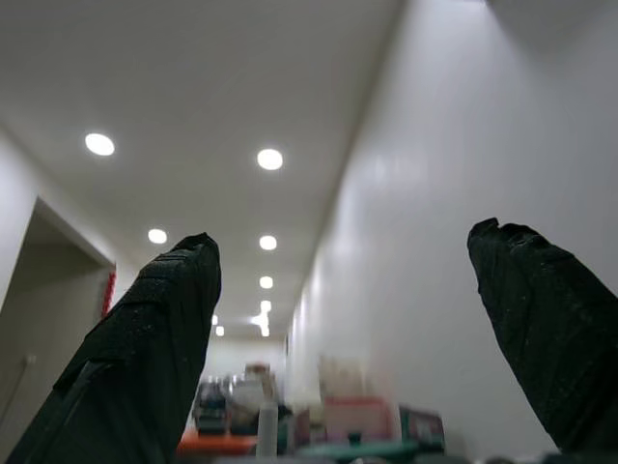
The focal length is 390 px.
Could you estimate how far point x=161, y=260 is from the camera? 3.5 inches
Say whether point x=479, y=255 sits closer to the lens than point x=582, y=287 does. Reply YES or NO. NO
2 inches — is point x=136, y=344 closer than that to the camera? Reply YES or NO. NO
Point x=194, y=245: more than 7.2 inches from the lens or not? Reply YES or NO. NO
How far away from the viewer does point x=509, y=244 sit? 3.5 inches
Does point x=149, y=307 lie beyond 1 inch of the camera? Reply YES or NO. YES
Can you estimate how far point x=136, y=344 is from point x=479, y=255? 3.2 inches
Give an estimate of the distance between point x=194, y=245 and point x=509, y=244. 3.0 inches
